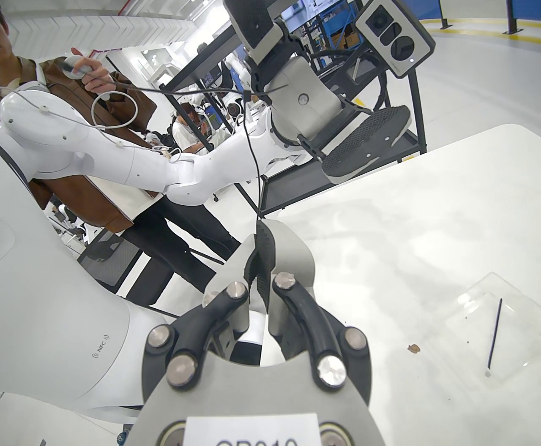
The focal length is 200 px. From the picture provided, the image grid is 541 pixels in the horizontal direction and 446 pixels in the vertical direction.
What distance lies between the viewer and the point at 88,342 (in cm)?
30.6

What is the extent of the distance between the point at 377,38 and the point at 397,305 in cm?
33.0

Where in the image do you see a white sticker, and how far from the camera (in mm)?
(252, 428), 47 mm

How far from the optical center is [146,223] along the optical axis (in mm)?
792

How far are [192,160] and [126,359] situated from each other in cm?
39.7

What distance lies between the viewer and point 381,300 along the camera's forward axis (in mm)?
316

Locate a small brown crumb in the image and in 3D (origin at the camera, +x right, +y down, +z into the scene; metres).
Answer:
(413, 348), at (0.189, 0.169, 0.256)

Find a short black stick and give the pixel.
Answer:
[494, 333]

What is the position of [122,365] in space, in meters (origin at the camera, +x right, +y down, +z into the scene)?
(-0.252, 0.255, 0.336)

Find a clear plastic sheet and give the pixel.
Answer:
[473, 308]

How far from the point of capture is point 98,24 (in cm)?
289.1

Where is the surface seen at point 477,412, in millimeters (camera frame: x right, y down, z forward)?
(218, 202, 183)

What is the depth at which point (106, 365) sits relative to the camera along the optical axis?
0.320 metres

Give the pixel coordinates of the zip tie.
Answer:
(258,191)

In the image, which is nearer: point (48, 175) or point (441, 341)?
point (441, 341)

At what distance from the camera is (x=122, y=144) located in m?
0.389

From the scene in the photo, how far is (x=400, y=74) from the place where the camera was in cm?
16.6

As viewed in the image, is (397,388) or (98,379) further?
(98,379)

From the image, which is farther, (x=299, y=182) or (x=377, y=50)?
(x=299, y=182)

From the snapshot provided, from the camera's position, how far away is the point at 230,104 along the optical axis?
2.276 metres

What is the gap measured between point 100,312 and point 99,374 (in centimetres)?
9.9

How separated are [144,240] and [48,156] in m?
0.546
